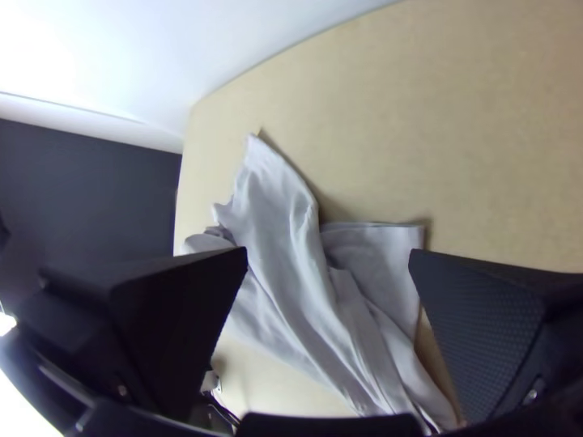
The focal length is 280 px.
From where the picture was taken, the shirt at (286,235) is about 36 centimetres away.
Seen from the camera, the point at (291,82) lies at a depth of 39 centimetres.
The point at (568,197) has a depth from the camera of 13 centimetres.
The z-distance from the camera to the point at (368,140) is 28 centimetres.
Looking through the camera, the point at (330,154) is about 32 centimetres away.
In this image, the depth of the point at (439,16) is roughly 20 centimetres.
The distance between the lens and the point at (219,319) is 9 centimetres.
